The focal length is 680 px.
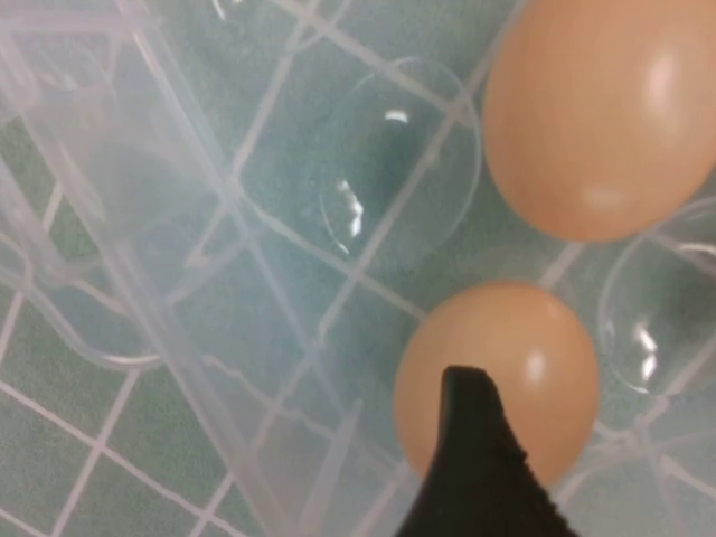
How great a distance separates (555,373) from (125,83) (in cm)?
11.6

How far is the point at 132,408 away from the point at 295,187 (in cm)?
9.2

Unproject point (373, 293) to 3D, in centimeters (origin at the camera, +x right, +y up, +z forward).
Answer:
(0.3, -0.5, 17.3)

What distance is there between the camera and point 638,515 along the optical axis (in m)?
0.18

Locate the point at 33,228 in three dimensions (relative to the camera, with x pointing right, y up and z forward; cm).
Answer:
(-9.3, 1.3, 19.6)

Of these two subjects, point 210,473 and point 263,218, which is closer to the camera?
point 263,218

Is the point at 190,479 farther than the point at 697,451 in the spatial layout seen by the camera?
Yes

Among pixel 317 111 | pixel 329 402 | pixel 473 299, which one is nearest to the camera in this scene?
pixel 473 299

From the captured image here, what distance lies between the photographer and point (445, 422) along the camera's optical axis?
0.09 meters

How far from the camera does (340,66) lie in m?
0.16

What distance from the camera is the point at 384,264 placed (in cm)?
17.0

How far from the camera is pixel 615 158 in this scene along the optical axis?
0.365ft

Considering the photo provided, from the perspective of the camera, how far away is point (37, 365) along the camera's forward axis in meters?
0.21

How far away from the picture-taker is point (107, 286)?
197mm

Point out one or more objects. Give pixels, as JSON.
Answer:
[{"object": "egg", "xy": [498, 375]}]

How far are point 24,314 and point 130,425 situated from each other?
0.152 feet

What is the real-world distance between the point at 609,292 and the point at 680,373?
0.03 m

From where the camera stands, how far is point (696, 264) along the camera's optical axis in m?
0.15
